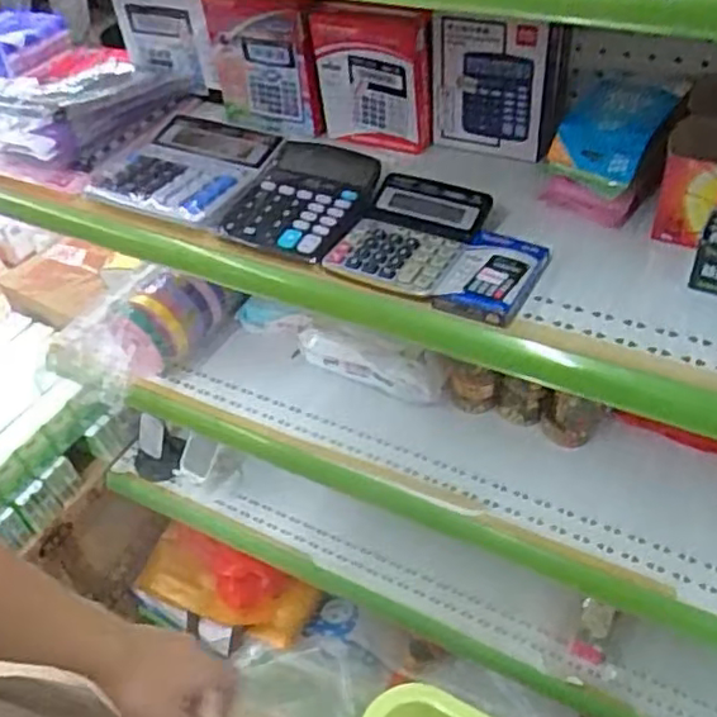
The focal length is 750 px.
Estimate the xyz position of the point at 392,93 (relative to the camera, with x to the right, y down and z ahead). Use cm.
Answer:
(3.6, -28.3, 80.1)

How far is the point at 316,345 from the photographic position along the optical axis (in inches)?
37.95

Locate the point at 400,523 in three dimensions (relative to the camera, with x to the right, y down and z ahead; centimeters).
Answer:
(6.1, 23.8, 108.4)

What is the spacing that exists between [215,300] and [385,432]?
0.982 feet

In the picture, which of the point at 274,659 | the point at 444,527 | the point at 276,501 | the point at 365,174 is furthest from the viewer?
the point at 274,659

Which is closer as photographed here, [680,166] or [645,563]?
[680,166]

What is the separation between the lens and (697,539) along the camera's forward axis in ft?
2.475

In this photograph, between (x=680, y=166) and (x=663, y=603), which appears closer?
(x=680, y=166)

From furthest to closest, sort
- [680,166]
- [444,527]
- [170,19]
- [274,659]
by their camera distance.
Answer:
[274,659] > [170,19] > [444,527] > [680,166]

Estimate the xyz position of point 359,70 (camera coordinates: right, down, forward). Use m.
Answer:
(0.001, -0.300, 0.782)

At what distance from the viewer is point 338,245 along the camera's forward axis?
685mm

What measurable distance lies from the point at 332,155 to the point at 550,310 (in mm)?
278

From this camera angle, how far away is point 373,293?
659 mm

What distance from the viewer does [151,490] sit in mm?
1205

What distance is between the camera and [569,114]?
74.0 cm

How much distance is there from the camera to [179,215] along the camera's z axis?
29.20 inches

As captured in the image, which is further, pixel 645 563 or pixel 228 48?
pixel 228 48

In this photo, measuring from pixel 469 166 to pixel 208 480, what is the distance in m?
0.635

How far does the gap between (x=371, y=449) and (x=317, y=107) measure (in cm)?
39.8

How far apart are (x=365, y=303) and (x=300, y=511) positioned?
542 millimetres

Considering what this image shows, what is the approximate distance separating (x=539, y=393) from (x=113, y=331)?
53.4 centimetres

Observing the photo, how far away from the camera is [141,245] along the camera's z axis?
76.6cm

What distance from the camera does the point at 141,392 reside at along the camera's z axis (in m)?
0.978
